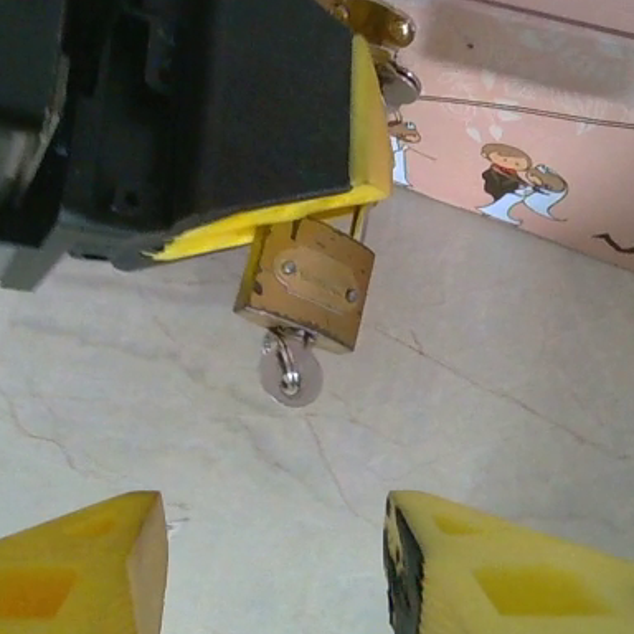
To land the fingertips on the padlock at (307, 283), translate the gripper 0.8 cm to the right, 0.6 cm up and 6.5 cm forward.
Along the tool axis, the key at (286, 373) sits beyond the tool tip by 5.7 cm.
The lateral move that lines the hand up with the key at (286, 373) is 0.4 cm to the right.
